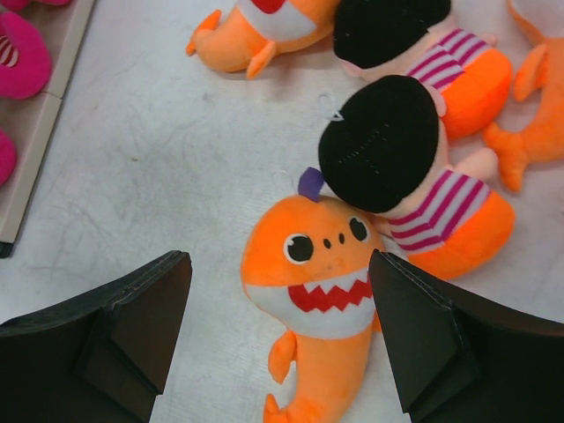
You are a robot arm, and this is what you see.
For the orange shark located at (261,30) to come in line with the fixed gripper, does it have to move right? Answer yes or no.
yes
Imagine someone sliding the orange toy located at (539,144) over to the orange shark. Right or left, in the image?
left
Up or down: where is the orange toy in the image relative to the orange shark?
down
